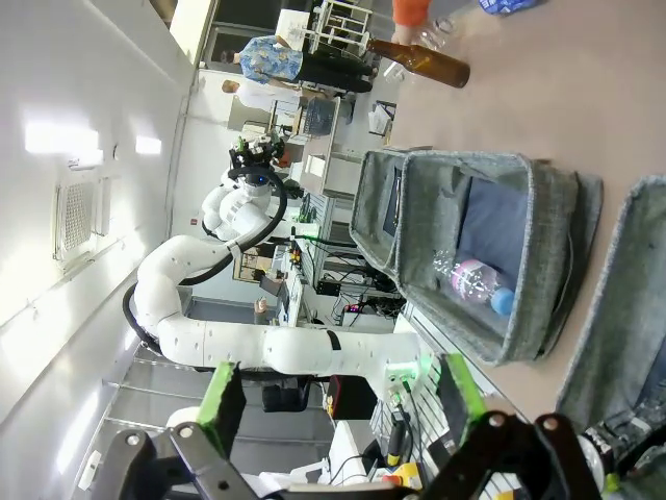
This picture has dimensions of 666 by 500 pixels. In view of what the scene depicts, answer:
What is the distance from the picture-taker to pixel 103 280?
10.407ft

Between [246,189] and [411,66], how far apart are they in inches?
23.71

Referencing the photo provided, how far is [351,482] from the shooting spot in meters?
0.894

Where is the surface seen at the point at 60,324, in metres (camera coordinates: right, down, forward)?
(-2.105, 0.530, 2.326)

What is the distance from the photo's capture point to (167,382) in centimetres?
380.4

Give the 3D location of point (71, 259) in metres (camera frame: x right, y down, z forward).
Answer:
(-2.134, 0.032, 2.535)

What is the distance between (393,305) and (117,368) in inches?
125.08

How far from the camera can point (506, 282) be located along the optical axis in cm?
44.7

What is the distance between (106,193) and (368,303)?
2469 mm

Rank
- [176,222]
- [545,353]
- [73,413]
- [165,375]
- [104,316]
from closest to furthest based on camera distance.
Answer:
[545,353] < [73,413] < [104,316] < [165,375] < [176,222]

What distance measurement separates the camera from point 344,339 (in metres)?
0.902

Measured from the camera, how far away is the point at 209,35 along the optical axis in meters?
4.831

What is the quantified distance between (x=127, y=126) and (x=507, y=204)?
3.883m

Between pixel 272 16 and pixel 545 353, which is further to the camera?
pixel 272 16

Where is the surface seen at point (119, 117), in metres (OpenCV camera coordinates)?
(-2.069, -1.344, 3.043)

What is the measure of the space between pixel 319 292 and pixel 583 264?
2.154 meters

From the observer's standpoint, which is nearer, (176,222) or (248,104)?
(248,104)

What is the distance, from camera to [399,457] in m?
0.884

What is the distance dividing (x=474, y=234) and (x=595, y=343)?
31.1cm

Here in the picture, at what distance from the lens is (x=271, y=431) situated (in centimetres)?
366.6

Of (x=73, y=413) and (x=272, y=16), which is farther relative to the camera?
(x=272, y=16)

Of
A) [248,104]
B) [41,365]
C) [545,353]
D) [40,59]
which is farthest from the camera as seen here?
[248,104]

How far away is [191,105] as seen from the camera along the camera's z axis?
4993mm
